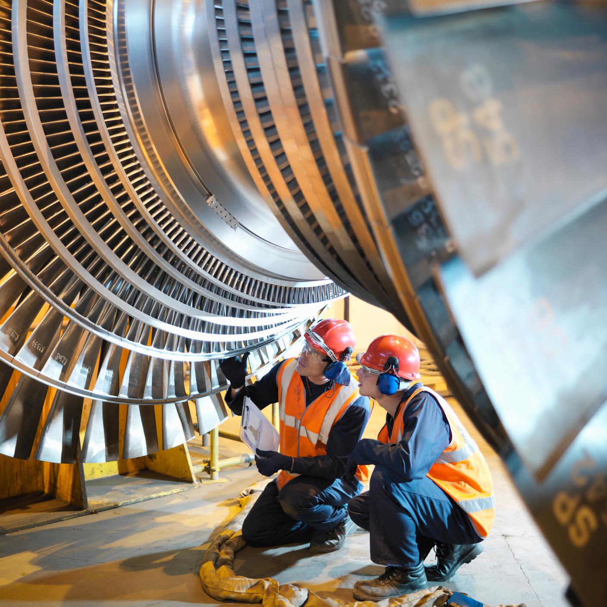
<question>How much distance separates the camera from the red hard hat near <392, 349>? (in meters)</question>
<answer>I'd say 4.057 m.</answer>
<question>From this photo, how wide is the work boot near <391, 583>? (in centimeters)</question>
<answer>I'd put it at 12.5 cm.</answer>
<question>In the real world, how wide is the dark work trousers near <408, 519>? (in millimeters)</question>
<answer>I'd estimate 367 mm.</answer>
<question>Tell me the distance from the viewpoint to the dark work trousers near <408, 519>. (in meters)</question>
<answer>The depth is 3.914 m.</answer>
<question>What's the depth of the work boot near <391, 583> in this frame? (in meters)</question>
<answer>3.914 m from the camera.</answer>
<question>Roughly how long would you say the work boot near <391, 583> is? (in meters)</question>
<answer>I make the work boot near <391, 583> about 0.312 m.</answer>
